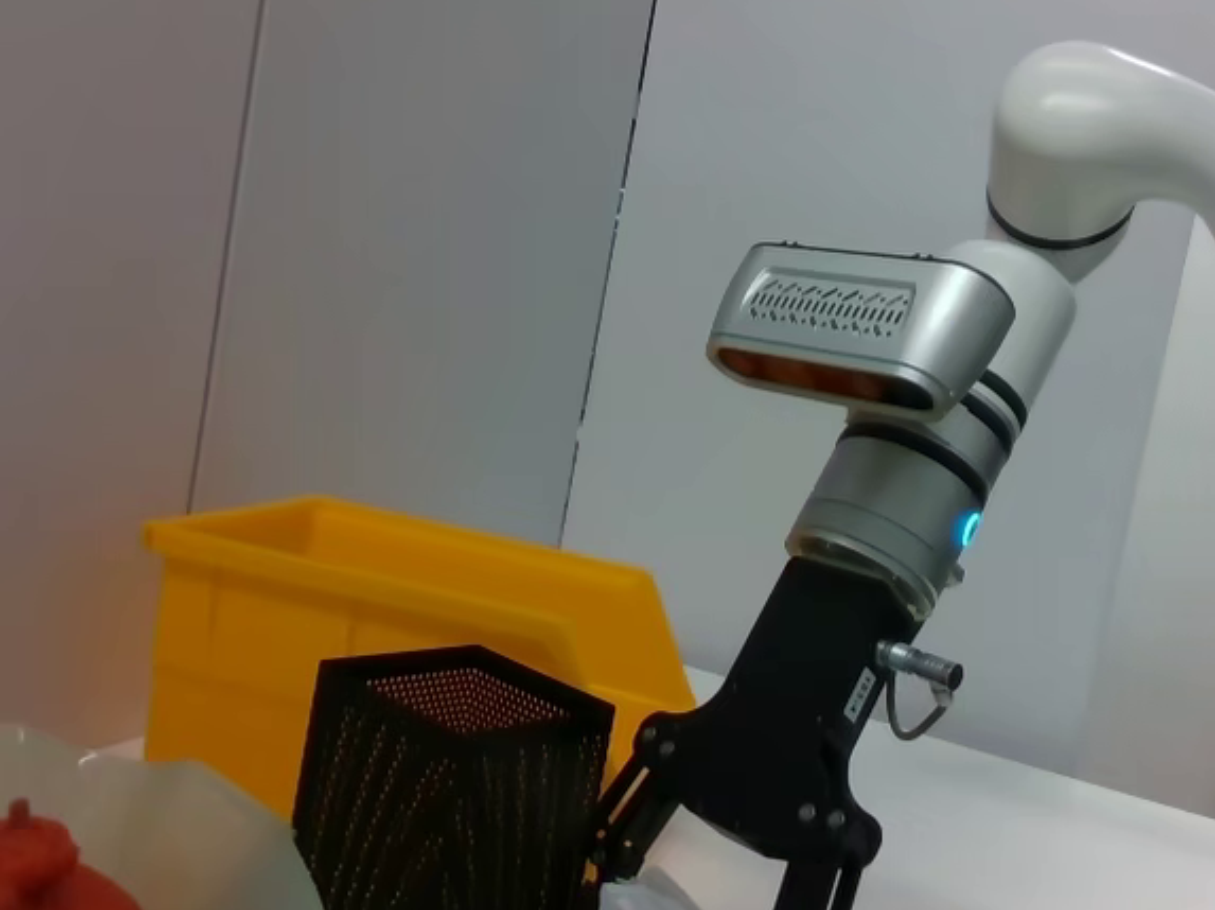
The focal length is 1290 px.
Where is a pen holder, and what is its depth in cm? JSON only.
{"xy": [444, 796], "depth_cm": 38.4}
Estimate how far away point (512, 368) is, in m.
0.88
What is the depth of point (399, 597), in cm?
50.7
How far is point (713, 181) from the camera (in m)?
0.95
